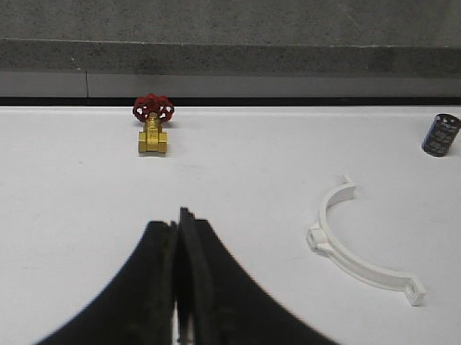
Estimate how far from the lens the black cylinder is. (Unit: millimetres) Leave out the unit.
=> 526
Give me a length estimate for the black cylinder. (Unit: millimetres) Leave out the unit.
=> 51
